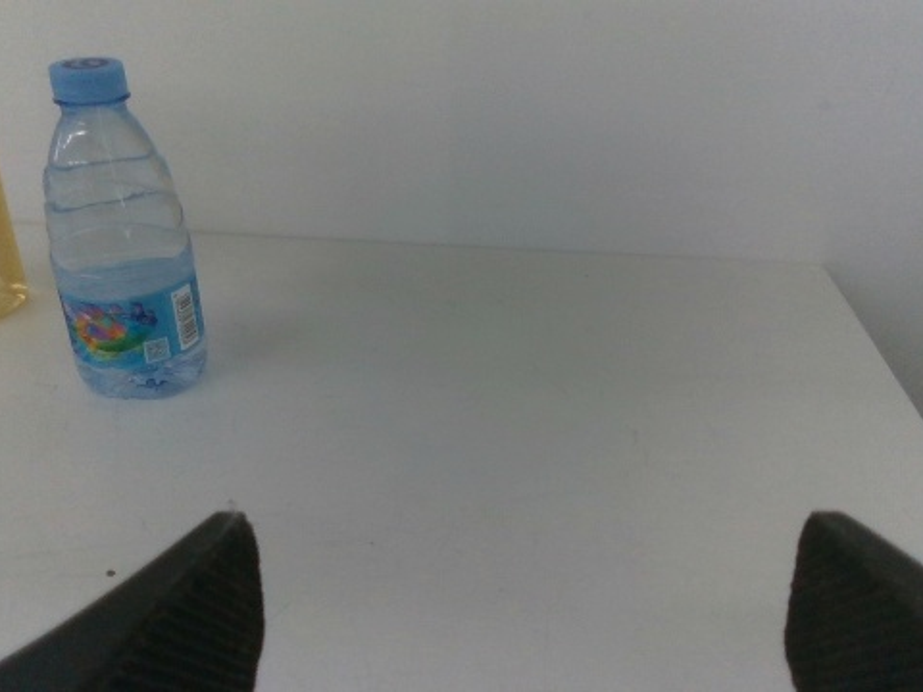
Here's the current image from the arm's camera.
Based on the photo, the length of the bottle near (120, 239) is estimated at 16.2 centimetres.
